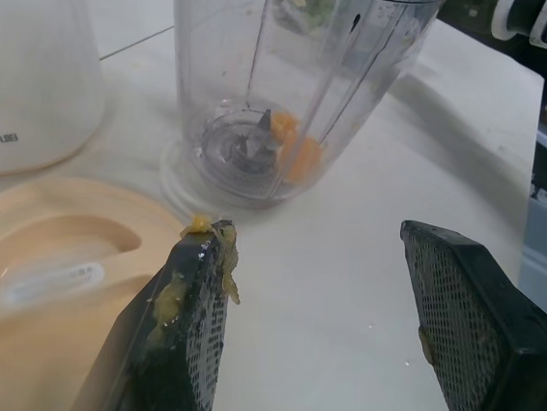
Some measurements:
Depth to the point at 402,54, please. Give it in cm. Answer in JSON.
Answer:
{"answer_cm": 16}
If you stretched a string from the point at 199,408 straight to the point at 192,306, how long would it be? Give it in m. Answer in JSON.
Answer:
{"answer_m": 0.02}
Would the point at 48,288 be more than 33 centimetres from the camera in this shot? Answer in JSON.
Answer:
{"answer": false}
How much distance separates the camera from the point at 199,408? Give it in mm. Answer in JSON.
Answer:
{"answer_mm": 67}
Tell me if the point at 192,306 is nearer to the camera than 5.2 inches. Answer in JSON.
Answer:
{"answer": true}
